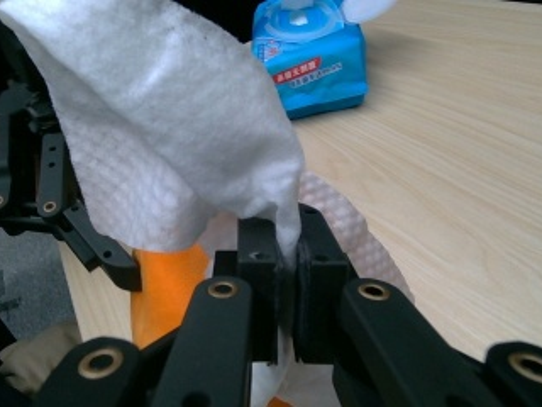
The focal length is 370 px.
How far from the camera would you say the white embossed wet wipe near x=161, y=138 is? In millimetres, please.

78 mm.

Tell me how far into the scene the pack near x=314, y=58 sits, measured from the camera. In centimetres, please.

35.4 cm.

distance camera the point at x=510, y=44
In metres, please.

0.408 m.

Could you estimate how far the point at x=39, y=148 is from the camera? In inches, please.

6.6 in.

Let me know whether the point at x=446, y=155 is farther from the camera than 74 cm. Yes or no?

No.

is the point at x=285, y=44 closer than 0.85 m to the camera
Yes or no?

Yes.

